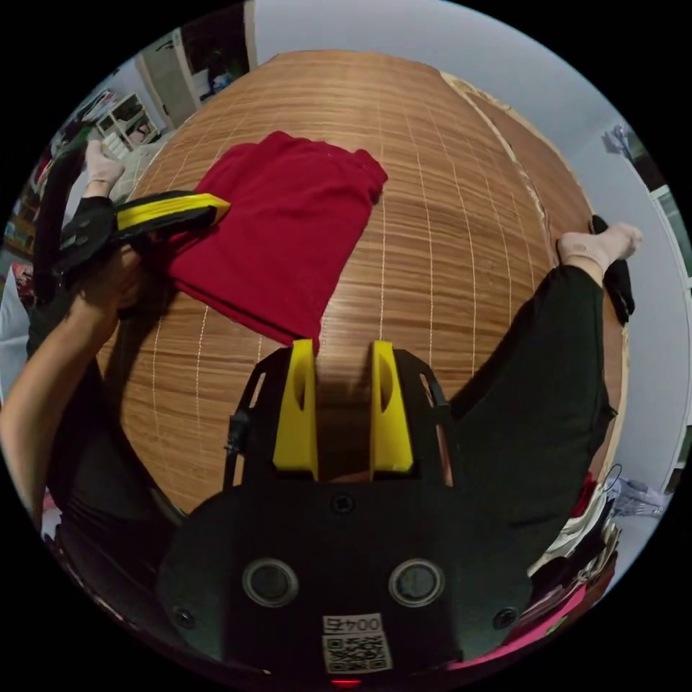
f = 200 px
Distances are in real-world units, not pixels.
1. Give me the direct distance from pixel 373,215 to pixel 457,267.
Straight line: 0.123 metres.
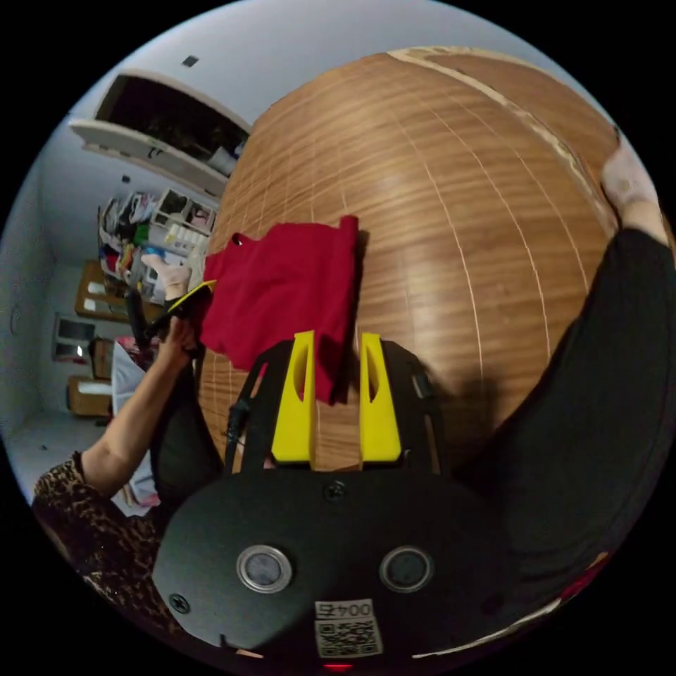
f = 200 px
2. Give me the direct distance from pixel 175,286 to pixel 241,363.
Straight line: 0.627 metres.
